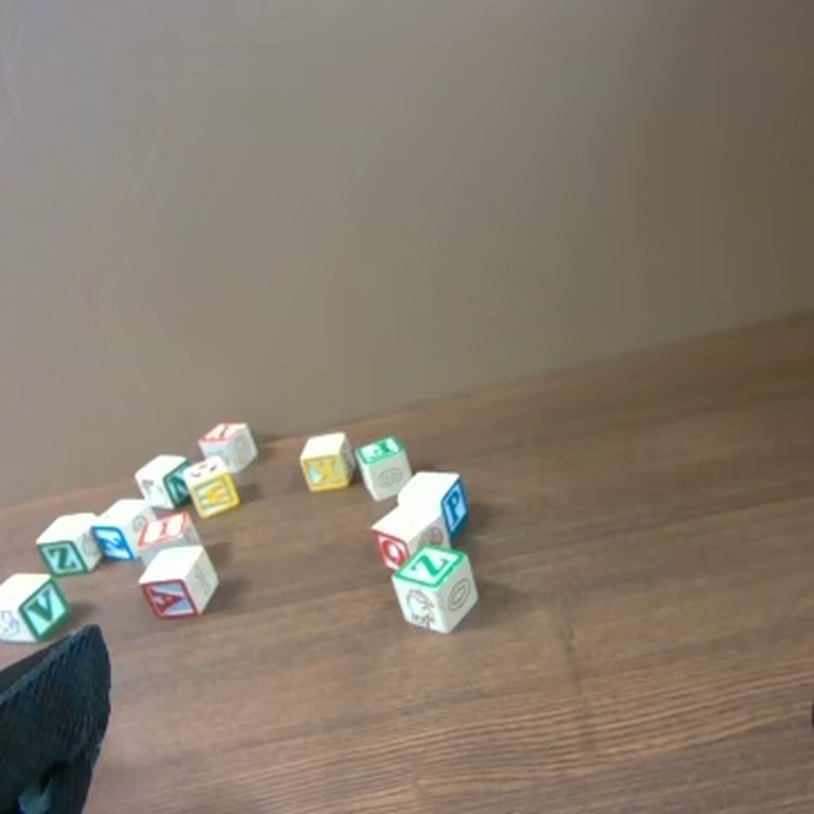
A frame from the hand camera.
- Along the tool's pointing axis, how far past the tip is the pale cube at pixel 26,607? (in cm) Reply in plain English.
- In the gripper's forward direction, the gap from the tips to the pale cube at pixel 26,607 measures 28 centimeters.
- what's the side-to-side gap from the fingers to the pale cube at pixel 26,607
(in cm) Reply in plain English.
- Lining my fingers up with the pale cube at pixel 26,607 takes a sideways move of 27 centimeters to the left.
